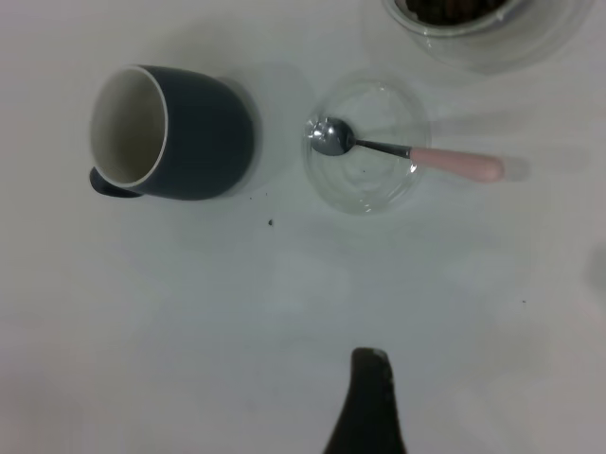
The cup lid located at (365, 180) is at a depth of 388 mm.
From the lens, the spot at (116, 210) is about 527 mm away.
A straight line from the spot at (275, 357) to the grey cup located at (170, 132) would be 183 mm long.
